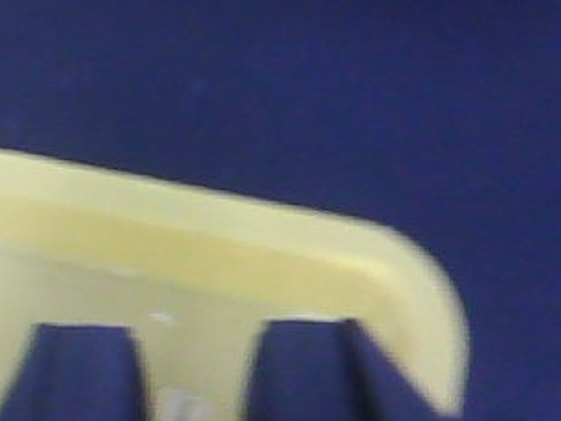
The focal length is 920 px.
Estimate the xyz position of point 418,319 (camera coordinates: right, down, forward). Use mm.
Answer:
(39, 31, 275)

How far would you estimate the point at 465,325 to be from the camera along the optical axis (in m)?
0.304

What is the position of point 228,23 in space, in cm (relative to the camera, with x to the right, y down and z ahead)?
(-2.0, -7.2, 35.3)

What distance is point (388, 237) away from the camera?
0.285 m

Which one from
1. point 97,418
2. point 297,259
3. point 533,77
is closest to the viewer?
point 97,418

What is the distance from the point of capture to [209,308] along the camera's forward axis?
0.307m

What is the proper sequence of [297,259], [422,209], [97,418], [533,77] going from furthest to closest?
1. [533,77]
2. [422,209]
3. [297,259]
4. [97,418]

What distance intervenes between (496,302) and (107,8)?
18.2 centimetres

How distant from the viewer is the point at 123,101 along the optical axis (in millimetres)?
340

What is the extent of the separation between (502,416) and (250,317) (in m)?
0.082

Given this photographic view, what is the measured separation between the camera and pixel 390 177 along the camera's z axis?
0.326 m

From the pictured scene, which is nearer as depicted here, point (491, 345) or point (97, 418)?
point (97, 418)

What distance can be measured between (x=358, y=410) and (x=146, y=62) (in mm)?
268

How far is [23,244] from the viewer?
0.315 meters

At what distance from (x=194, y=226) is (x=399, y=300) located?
0.066 metres

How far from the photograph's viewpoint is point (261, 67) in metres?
0.344

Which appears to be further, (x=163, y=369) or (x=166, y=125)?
(x=166, y=125)

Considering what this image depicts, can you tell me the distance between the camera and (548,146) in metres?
0.330

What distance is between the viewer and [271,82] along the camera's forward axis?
0.342 meters

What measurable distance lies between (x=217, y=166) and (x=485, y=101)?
0.099 metres

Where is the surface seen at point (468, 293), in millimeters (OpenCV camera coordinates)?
(60, 27, 308)

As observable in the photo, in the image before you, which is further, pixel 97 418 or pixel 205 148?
pixel 205 148

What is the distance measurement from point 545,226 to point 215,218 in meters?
0.112
